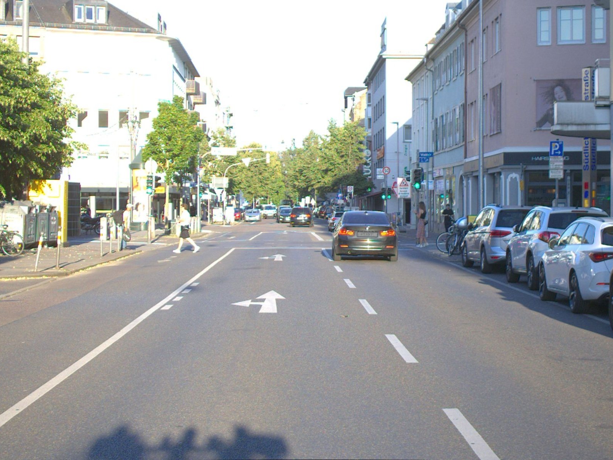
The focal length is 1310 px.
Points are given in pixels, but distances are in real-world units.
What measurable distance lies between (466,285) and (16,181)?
2344cm

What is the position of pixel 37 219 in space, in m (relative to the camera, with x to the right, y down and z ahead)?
(-8.72, -0.33, 42.56)

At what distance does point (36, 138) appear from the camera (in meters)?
42.5

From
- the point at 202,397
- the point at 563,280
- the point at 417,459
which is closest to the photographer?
the point at 417,459

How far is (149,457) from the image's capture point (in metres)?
8.08

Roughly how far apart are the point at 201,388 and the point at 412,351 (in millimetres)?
3576

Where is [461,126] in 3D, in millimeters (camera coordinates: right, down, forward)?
(8809, -5833, 74316)

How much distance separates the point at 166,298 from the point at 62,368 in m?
10.1

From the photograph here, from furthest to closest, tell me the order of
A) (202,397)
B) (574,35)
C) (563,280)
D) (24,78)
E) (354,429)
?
(574,35), (24,78), (563,280), (202,397), (354,429)

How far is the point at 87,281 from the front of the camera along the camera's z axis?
28325 mm

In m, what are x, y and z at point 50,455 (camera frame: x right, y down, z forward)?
(-1.59, 1.39, 8.16)

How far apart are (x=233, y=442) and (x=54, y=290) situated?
18011 millimetres

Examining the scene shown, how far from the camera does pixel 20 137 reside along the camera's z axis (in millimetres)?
39794

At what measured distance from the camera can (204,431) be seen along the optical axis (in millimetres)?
8951

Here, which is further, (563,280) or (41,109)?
(41,109)

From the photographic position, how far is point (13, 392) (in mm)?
10891

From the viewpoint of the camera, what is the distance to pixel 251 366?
12.6 m

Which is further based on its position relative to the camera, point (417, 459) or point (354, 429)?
point (354, 429)

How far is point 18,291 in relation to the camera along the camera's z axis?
25912 mm

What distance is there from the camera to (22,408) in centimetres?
993

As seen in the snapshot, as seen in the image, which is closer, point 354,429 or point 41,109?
point 354,429

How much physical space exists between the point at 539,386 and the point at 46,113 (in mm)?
35287

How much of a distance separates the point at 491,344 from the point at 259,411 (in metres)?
5.66
